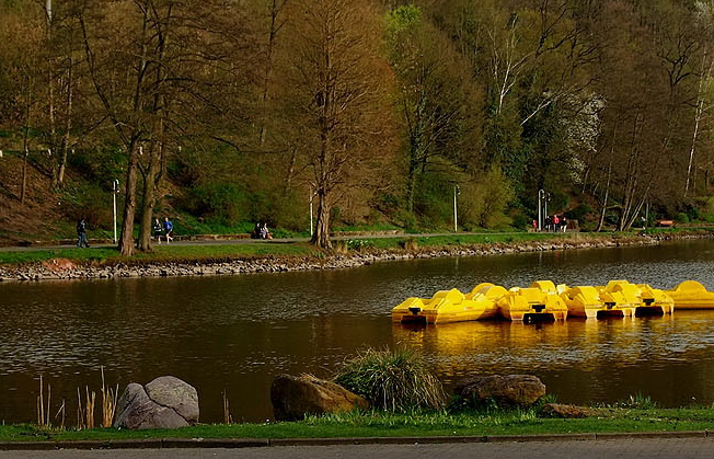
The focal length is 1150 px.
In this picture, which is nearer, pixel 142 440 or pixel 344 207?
pixel 142 440

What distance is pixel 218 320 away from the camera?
32.4 metres

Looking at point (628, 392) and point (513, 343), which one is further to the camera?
point (513, 343)

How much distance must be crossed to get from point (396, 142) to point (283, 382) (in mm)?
49312

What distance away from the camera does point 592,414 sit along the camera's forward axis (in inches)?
650

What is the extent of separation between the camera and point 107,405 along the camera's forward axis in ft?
56.9

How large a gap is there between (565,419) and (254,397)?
692 cm

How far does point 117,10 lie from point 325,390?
1795 inches

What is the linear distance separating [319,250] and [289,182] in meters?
8.75

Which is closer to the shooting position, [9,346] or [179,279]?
[9,346]

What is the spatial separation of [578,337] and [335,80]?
101 feet

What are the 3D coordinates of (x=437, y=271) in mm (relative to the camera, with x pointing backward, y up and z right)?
(-52485, -1897, 3641)

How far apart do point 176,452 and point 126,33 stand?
4256 cm

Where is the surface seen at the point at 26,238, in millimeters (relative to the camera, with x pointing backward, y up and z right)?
(-56306, -435, -16365)

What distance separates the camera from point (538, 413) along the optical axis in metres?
16.8

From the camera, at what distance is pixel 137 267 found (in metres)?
48.5

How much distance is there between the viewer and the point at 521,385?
18.0 metres

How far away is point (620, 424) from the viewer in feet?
48.9

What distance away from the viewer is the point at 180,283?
45.0m

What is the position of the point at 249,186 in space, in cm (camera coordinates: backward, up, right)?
(-6856, 255, -646)

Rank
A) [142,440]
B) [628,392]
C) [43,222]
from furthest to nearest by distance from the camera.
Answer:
1. [43,222]
2. [628,392]
3. [142,440]

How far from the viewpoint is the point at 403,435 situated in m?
14.3

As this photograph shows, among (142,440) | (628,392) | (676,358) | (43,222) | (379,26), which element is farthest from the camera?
(379,26)
